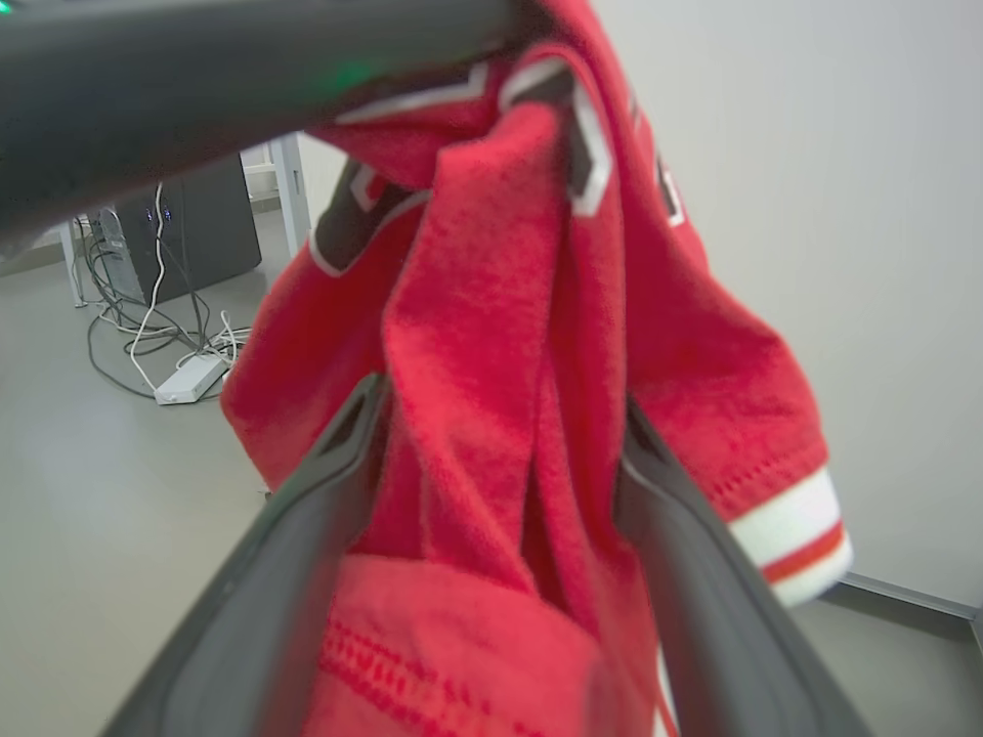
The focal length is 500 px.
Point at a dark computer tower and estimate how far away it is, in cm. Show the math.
Position in the image: (211, 244)
Endpoints: (104, 262), (250, 210)
Size in the image = √((250 − 104)² + (262 − 210)²) = 155 px
Actual size ≈ 55.0 cm
Distance = focal length × actual size ÷ size in the image = 500 × 55.0 ÷ 155 = 177.4 cm
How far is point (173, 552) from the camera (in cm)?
73.5
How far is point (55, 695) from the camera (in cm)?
54.2
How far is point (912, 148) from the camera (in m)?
0.412
